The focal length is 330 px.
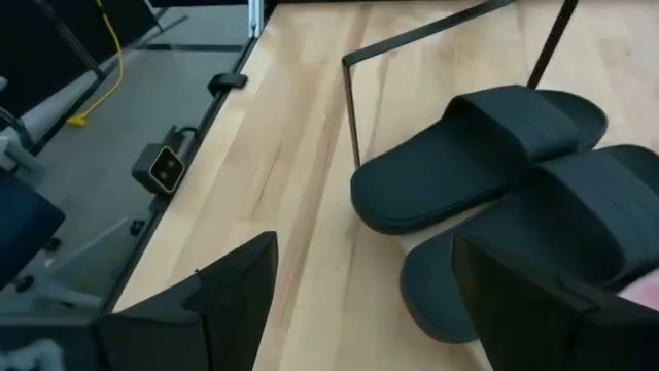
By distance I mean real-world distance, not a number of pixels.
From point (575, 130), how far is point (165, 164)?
0.41 meters

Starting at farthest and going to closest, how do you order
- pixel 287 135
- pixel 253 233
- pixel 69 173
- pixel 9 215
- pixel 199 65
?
pixel 199 65
pixel 69 173
pixel 9 215
pixel 287 135
pixel 253 233

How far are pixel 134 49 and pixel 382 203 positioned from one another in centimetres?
249.2

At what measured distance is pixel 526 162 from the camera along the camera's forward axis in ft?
0.82

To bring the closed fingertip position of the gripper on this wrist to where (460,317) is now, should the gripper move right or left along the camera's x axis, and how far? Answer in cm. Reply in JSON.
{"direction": "right", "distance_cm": 7.2}

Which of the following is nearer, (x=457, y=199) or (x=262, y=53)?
(x=457, y=199)

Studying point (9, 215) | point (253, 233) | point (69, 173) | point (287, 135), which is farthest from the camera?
point (69, 173)

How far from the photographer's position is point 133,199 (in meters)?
1.46

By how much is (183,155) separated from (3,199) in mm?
758

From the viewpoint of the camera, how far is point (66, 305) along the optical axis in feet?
3.57

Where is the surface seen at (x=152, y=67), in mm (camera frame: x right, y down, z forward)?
(-1092, -741, 2025)

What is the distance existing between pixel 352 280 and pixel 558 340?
0.855 ft

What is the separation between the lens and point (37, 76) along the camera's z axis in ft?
6.01

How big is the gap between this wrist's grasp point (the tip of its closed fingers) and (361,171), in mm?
186

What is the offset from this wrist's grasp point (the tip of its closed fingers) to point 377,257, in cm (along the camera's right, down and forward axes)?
(3.5, 4.8, 21.5)

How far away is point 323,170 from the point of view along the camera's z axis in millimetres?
391

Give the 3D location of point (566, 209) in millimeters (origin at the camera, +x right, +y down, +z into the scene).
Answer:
(163, 15, 228)

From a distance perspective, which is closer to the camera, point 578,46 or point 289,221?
point 289,221

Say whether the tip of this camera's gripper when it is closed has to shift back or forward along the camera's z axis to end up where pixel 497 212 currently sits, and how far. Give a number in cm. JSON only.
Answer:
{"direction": "forward", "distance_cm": 14.5}

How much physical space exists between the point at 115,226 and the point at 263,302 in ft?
5.03

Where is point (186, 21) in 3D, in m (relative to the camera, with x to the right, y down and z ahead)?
(-1.003, -1.163, 2.296)

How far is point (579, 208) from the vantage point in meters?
0.22

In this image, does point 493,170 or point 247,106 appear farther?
point 247,106

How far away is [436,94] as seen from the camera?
1.429 feet

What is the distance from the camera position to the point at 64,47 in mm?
1879

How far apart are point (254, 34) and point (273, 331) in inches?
19.02

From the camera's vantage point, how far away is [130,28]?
210.3cm
